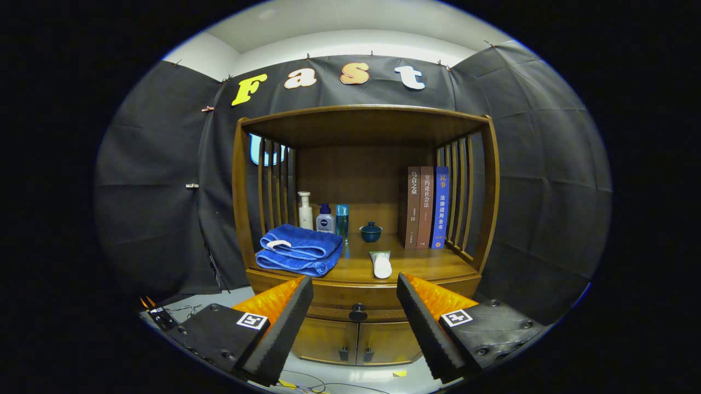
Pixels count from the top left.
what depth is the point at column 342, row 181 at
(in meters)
About 0.642 m

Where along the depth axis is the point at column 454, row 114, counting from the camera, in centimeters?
About 26.7 cm

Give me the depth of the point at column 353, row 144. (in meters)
About 0.585 m

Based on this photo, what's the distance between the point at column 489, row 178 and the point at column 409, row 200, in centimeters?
About 23.2 cm

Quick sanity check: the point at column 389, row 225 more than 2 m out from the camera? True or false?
False

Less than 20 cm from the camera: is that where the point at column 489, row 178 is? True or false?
False

